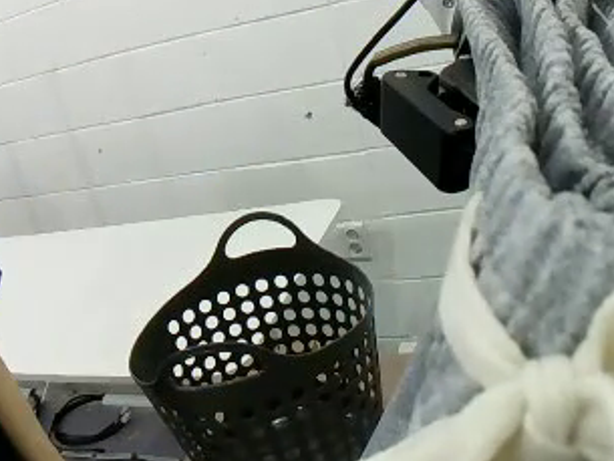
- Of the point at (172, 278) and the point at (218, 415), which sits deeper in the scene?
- the point at (172, 278)
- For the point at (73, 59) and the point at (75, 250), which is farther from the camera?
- the point at (73, 59)
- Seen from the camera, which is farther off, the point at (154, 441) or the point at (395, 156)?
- the point at (154, 441)
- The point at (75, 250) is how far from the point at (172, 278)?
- around 0.37 m
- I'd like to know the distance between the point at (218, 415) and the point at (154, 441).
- around 1.86 m
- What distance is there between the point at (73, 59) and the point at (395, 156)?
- around 0.99 m
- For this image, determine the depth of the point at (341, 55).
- around 1.80 m
